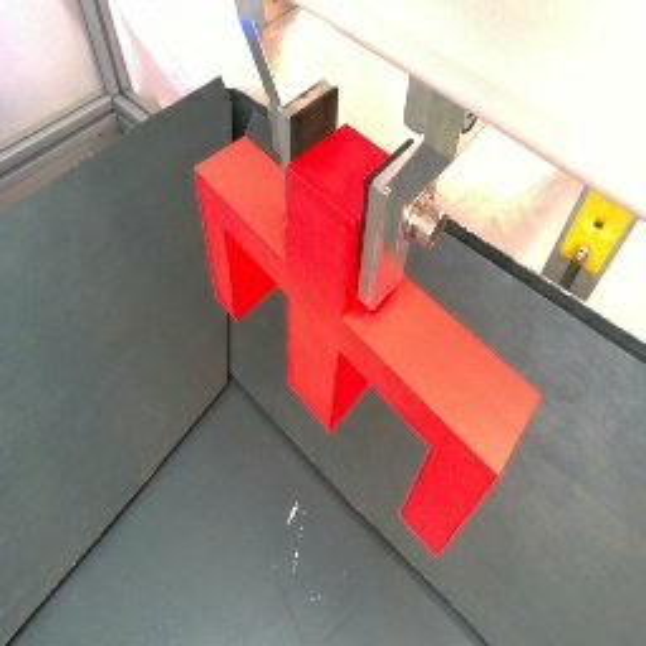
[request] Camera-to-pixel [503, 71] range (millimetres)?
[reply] about 67 mm
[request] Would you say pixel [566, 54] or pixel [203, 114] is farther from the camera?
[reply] pixel [203, 114]
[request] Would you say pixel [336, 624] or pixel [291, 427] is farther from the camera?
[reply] pixel [291, 427]
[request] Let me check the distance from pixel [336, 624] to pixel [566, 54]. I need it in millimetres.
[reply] about 342 mm
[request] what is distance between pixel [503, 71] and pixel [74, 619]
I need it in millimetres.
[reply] about 402 mm
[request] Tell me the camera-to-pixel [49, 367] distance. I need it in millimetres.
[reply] about 323 mm
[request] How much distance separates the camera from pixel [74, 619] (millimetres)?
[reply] about 320 mm
